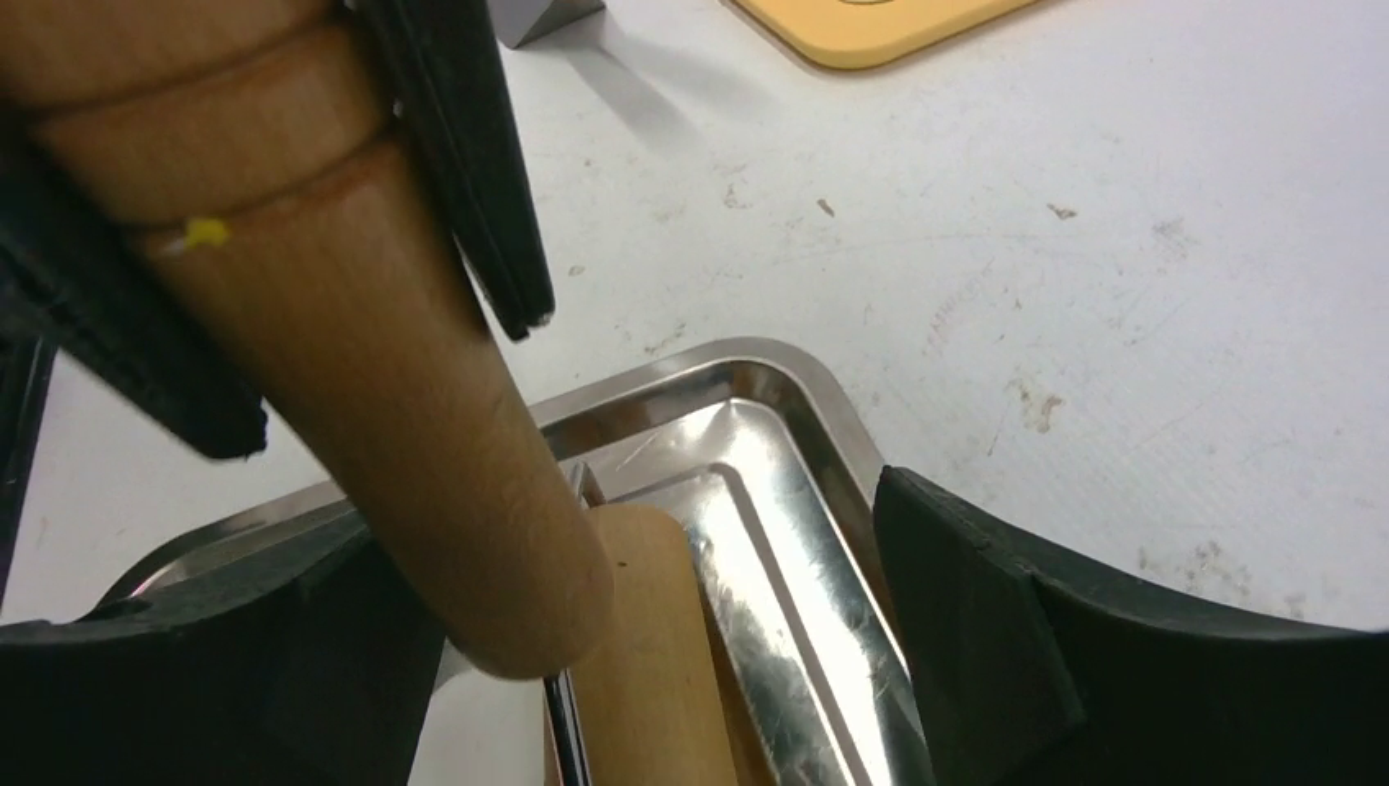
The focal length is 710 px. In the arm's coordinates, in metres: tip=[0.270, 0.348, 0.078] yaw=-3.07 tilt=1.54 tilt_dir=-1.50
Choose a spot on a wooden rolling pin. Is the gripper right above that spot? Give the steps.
Wooden rolling pin: at (218, 131)
Where the gripper would land: (720, 609)
Gap right in the picture ≈ -0.017 m
Gap up in the picture ≈ -0.028 m (measured in the arm's xy plane; from this camera angle, the point appears above the landing spot)
Picture right, in the arm's axes = (cos(yaw), sin(yaw)) = (cos(-3.07), sin(-3.07)) = (-0.997, -0.072)
Picture up, in the arm's axes = (-sin(yaw), cos(yaw)) = (0.072, -0.997)
Move = gap right · picture right + gap up · picture up = -0.017 · (-0.997, -0.072) + (-0.028) · (0.072, -0.997) = (0.015, 0.029) m
Goal = tip + move = (0.270, 0.348) + (0.015, 0.029) = (0.285, 0.377) m
Distance to move = √(0.015² + 0.029²) = 0.033 m
Lined up (within 0.02 m)? 0.033 ≥ 0.02, so no
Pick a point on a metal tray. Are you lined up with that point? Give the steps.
Metal tray: at (716, 434)
Where the gripper would land: (720, 609)
Gap right in the picture ≈ 0.000 m
Gap up in the picture ≈ 0.061 m
Picture right, in the arm's axes = (cos(yaw), sin(yaw)) = (cos(-3.07), sin(-3.07)) = (-0.997, -0.072)
Picture up, in the arm's axes = (-sin(yaw), cos(yaw)) = (0.072, -0.997)
Move = gap right · picture right + gap up · picture up = 0.000 · (-0.997, -0.072) + 0.061 · (0.072, -0.997) = (0.004, -0.061) m
Goal = tip + move = (0.270, 0.348) + (0.004, -0.061) = (0.274, 0.287) m
Distance to move = √(0.004² + (-0.061)²) = 0.061 m
Lined up (within 0.02 m)? 0.061 ≥ 0.02, so no
